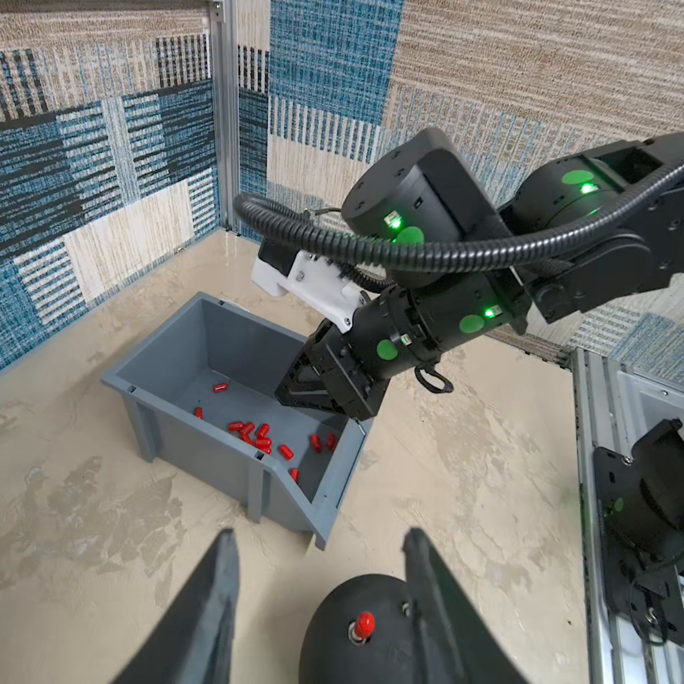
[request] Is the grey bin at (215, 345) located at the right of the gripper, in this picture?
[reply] Nope.
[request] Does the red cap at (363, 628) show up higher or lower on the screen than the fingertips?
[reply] In the picture, the red cap at (363, 628) appears lower than the fingertips.
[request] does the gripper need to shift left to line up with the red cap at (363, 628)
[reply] Nope.
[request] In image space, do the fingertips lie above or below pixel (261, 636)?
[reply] In the 2D image, the fingertips are above pixel (261, 636).
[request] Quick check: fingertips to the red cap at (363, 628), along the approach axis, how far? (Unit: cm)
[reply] Roughly 7.4 cm ahead of the tips.
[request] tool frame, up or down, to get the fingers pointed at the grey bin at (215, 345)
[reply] You'd move down.
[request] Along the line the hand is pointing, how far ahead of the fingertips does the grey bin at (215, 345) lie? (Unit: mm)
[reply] 379 mm in the pointing direction.
